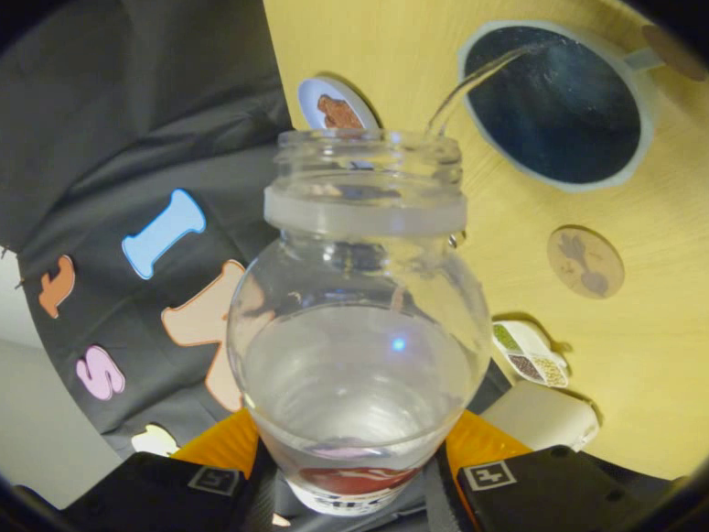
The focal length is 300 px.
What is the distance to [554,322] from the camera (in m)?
0.296

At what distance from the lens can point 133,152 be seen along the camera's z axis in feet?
2.440

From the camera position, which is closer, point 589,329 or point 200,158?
point 589,329

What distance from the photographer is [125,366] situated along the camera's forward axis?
682 millimetres

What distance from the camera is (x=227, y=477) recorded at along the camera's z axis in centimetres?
5.9

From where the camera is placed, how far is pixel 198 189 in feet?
2.461

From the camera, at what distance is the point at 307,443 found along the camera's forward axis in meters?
0.064

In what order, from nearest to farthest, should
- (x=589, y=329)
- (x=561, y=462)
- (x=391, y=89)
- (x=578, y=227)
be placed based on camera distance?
(x=561, y=462)
(x=578, y=227)
(x=589, y=329)
(x=391, y=89)

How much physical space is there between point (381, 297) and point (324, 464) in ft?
0.189

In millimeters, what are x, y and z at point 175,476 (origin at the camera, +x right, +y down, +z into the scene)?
(-52, 69, 53)

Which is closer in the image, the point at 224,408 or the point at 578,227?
the point at 578,227

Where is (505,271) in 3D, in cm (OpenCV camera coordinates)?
(19.2, 0.6, 34.9)

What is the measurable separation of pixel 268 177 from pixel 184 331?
1.729 feet

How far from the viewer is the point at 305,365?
0.212 feet

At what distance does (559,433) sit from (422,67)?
0.539 meters

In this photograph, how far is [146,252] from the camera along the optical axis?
0.733 metres

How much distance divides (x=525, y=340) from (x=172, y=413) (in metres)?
0.923

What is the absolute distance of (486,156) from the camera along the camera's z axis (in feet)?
0.835

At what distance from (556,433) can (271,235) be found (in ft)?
2.521

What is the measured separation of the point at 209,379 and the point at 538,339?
0.761 metres

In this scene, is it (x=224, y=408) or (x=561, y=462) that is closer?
(x=561, y=462)

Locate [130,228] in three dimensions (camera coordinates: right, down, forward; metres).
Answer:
(-0.696, -0.144, 0.738)

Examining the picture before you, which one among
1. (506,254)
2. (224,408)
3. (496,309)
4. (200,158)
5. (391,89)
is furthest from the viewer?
(200,158)
